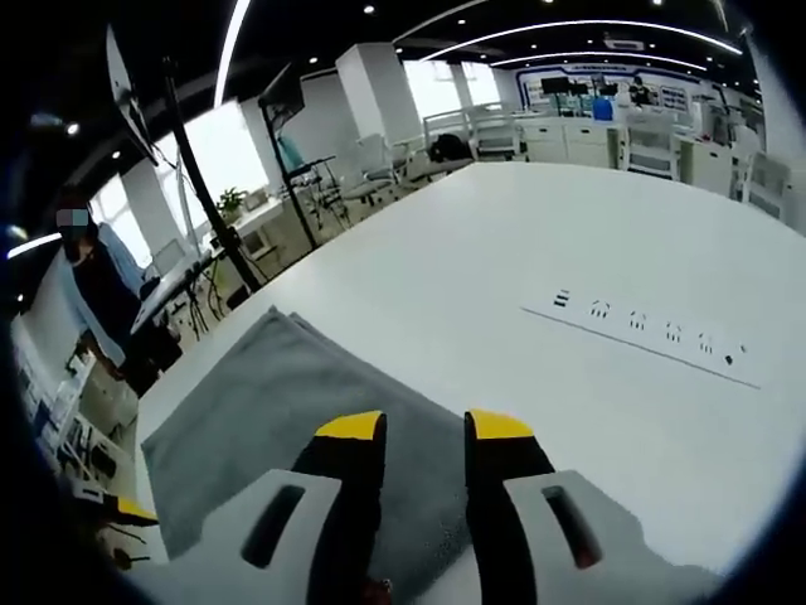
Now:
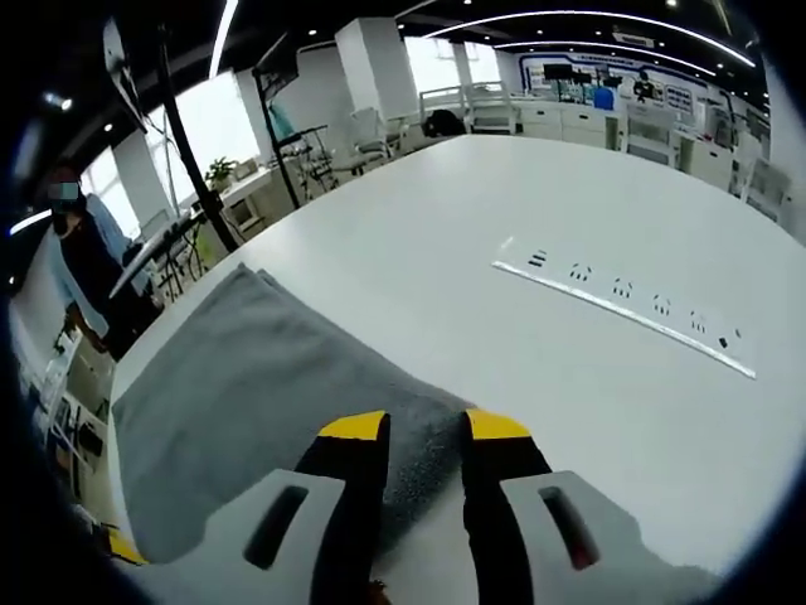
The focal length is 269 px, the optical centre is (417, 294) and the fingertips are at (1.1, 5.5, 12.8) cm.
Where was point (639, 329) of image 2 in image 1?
[648, 356]
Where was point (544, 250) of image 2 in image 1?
[566, 289]
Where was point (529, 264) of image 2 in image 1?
[554, 304]
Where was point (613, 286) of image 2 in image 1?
[630, 320]
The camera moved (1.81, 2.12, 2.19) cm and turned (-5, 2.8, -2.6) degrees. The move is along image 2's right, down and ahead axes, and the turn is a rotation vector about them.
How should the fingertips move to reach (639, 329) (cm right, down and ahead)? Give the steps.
Same point in image 1: (648, 356)
Lens distortion: too large to triangulate
Depth by eye ≈ 15.1 cm
Right of the camera ≈ 16.9 cm
Down from the camera ≈ 2.7 cm
From the fingertips = (right, down, depth) - fingertips = (16.9, 2.7, 15.1) - (1.1, 5.5, 12.8) = (15.8, -2.8, 2.3) cm
Between the fingers? no
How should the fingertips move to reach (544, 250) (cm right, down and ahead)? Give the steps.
Same point in image 1: (566, 289)
Lens distortion: too large to triangulate
Depth by eye ≈ 24.3 cm
Right of the camera ≈ 12.6 cm
Down from the camera ≈ -4.4 cm
From the fingertips = (right, down, depth) - fingertips = (12.6, -4.4, 24.3) - (1.1, 5.5, 12.8) = (11.5, -9.9, 11.5) cm
Between the fingers? no
